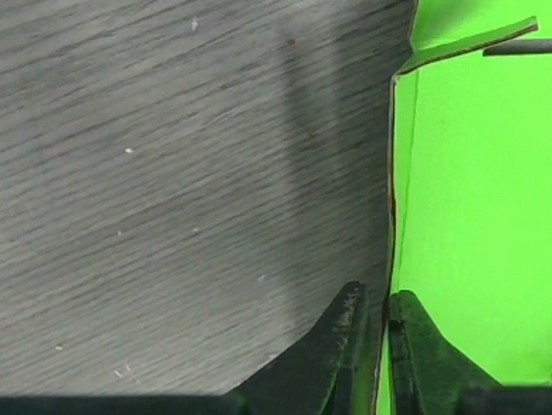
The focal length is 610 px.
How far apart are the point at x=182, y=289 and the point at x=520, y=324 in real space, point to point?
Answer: Close to 11cm.
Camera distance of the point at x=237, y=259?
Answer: I'd estimate 17cm.
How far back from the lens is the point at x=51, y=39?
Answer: Around 14cm.
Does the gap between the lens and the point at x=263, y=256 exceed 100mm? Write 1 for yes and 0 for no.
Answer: 1
